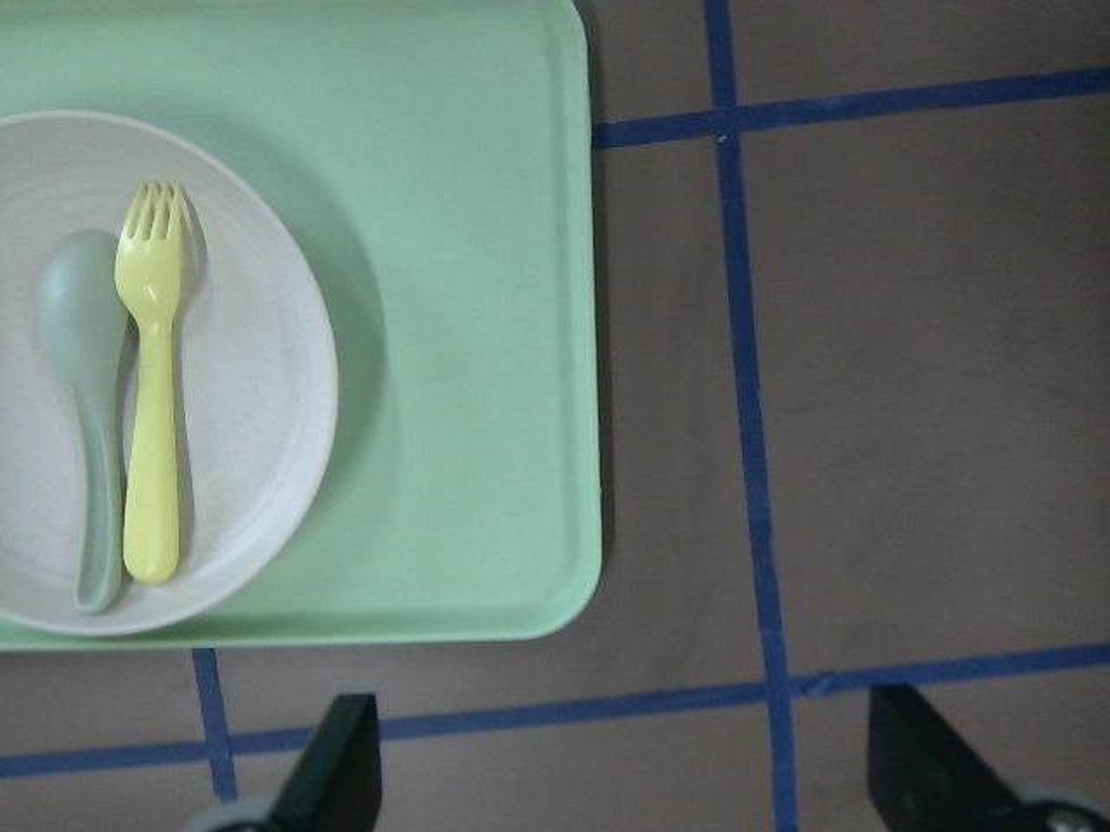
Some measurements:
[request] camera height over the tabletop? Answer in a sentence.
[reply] The camera is at 33 cm.
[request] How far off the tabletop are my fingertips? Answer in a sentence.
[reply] I'd estimate 18 cm.
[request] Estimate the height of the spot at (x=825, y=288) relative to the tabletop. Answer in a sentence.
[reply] Its height is 0 cm.
